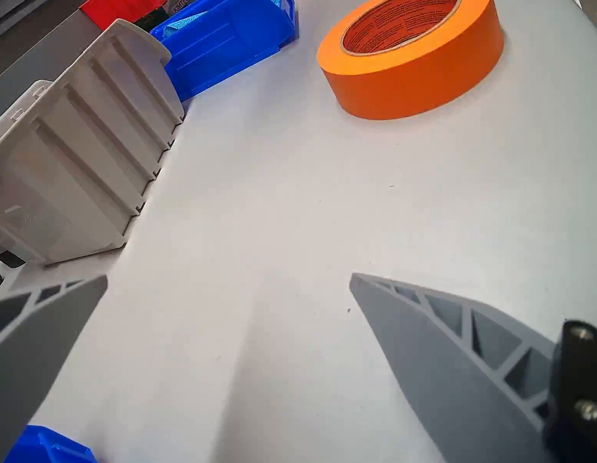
Q: Is pixel <73, 323> nearer the camera than pixel <132, 82>, or is it the reverse?
a. pixel <73, 323>
b. pixel <132, 82>
A: a
Q: Is pixel <97, 192> nearer the camera than pixel <214, 308>, or is it the reverse?
a. pixel <97, 192>
b. pixel <214, 308>
A: b
Q: Is pixel <332, 367> nearer the camera than pixel <535, 68>, or is it the reverse?
a. pixel <535, 68>
b. pixel <332, 367>
A: b
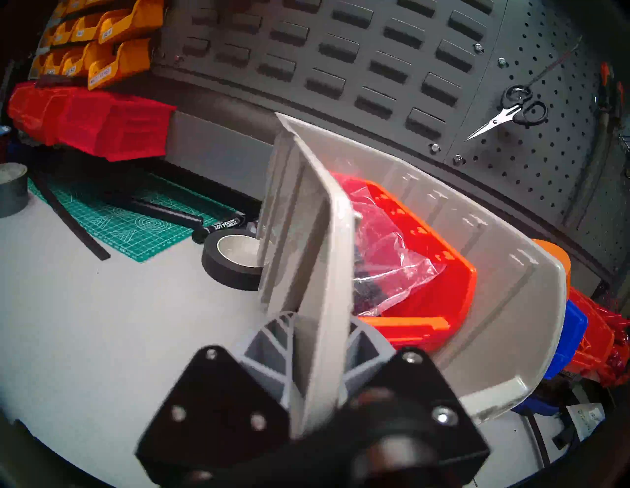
Q: Is pixel <152, 314> nearer the camera than pixel <160, 377>, or is it the reverse?
a. pixel <152, 314>
b. pixel <160, 377>
A: b
Q: Is pixel <233, 45> nearer the camera than pixel <478, 256>, or is it the reverse?
a. pixel <233, 45>
b. pixel <478, 256>
A: b
Q: Is pixel <502, 274> nearer the camera than pixel <415, 129>, or is it the reverse?
a. pixel <415, 129>
b. pixel <502, 274>
A: b
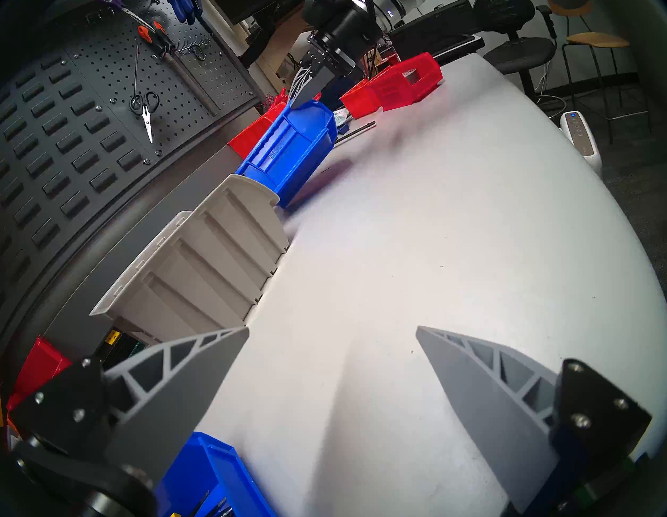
Q: Is pixel <145, 76> nearer the camera than pixel <533, 97>, or is it the reverse?
a. pixel <145, 76>
b. pixel <533, 97>
A: a
Q: Is pixel <324, 406> nearer the camera than pixel <378, 425>, or is it the reverse?
a. pixel <324, 406>
b. pixel <378, 425>
A: b
Q: Is pixel <361, 296> nearer the camera than pixel <567, 264>, or is it the reverse?
a. pixel <567, 264>
b. pixel <361, 296>
A: a
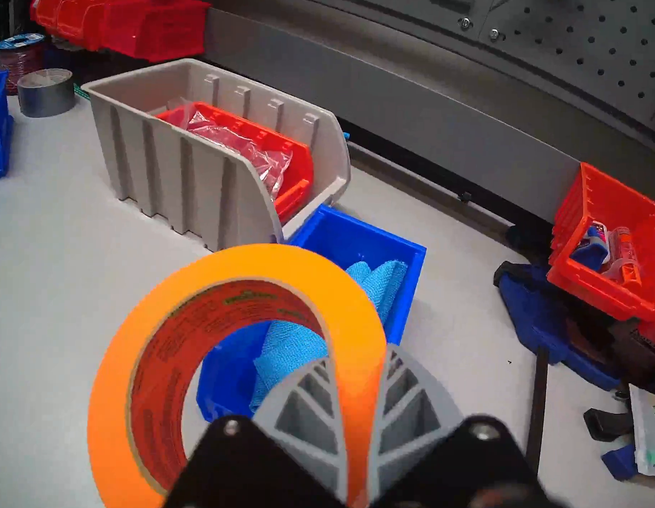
Q: Is pixel <296, 208> nearer the camera than pixel <502, 219>, or is it the reverse?
a. pixel <296, 208>
b. pixel <502, 219>
A: a
Q: Is pixel <233, 369> nearer the camera than pixel <66, 121>, or is it the reverse?
a. pixel <66, 121>
b. pixel <233, 369>
A: b
Q: Is pixel <457, 247> nearer the camera than pixel <616, 100>, or is it the reverse?
a. pixel <457, 247>
b. pixel <616, 100>
A: b
